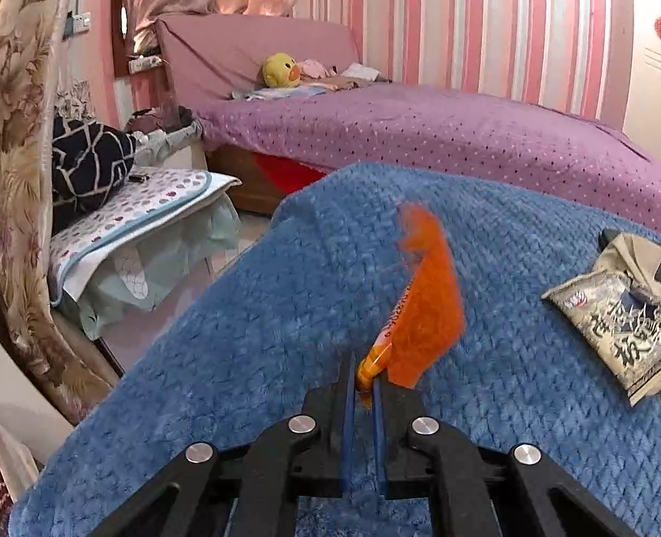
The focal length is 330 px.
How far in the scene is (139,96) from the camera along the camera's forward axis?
116.8cm

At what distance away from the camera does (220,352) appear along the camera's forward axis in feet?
0.656

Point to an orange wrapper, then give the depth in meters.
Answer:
(424,304), 0.113 meters

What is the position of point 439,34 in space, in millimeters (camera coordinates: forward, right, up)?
(2128, 848, 1972)

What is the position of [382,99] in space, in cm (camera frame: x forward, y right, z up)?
(131.2, 21.5, 75.2)

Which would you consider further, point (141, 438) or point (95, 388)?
point (95, 388)

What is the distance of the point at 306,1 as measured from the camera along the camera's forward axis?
1.891m

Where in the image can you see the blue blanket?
[256, 326]

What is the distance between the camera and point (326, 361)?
195 millimetres

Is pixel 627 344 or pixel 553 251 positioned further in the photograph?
pixel 553 251

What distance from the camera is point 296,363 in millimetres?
194

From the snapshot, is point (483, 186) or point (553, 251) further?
point (483, 186)

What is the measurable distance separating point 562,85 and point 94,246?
117.86 inches

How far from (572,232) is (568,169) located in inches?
24.10

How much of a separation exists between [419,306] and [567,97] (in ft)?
9.597

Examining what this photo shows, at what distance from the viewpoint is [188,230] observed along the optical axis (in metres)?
0.581

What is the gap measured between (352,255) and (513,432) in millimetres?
184

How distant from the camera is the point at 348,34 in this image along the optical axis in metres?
2.395

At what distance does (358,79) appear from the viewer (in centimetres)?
213.3

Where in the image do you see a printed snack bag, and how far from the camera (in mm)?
(623, 328), 162 mm
